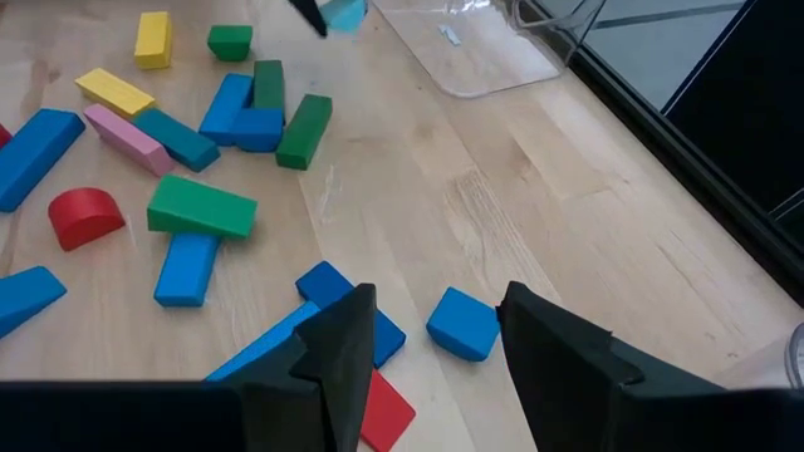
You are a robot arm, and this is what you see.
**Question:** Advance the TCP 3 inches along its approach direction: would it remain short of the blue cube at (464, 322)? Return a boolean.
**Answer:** True

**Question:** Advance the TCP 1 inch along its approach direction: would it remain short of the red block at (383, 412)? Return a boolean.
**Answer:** True

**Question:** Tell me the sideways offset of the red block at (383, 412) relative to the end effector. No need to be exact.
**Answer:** Probably 2 centimeters left.

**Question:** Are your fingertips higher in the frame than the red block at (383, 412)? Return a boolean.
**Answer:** True.

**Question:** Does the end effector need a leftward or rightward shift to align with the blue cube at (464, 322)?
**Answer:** I'd say right.

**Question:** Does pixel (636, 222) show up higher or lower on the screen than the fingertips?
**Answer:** In the frame, pixel (636, 222) appears higher than the fingertips.

